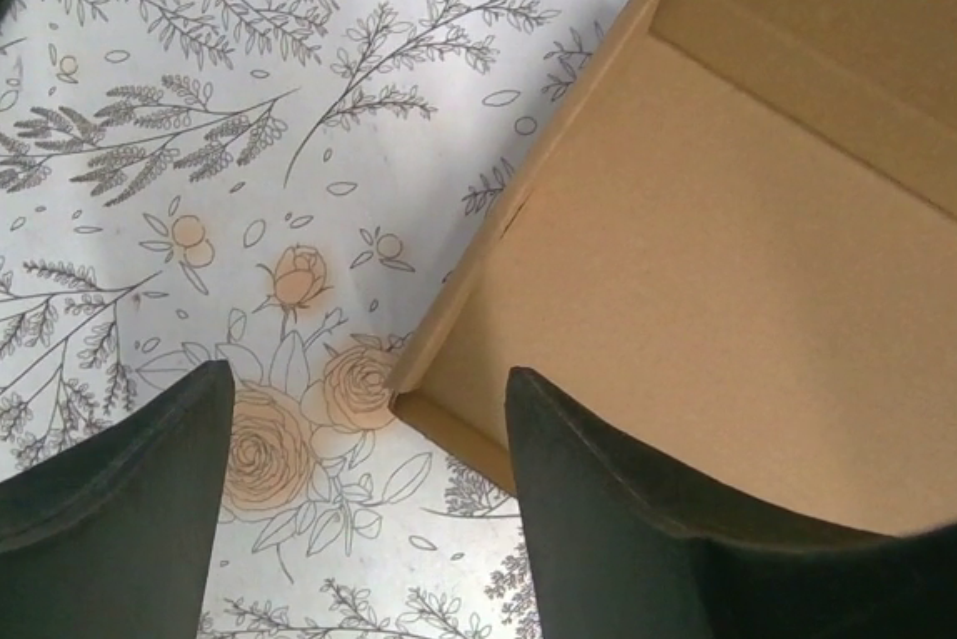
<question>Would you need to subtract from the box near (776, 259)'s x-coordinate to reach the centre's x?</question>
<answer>yes</answer>
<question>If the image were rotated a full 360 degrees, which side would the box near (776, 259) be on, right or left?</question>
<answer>right</answer>
